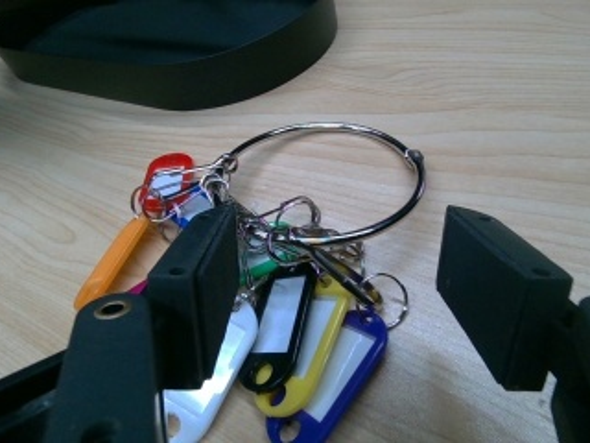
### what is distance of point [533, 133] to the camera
6.6 in

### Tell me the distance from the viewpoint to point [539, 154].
6.3 in

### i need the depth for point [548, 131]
6.5 in

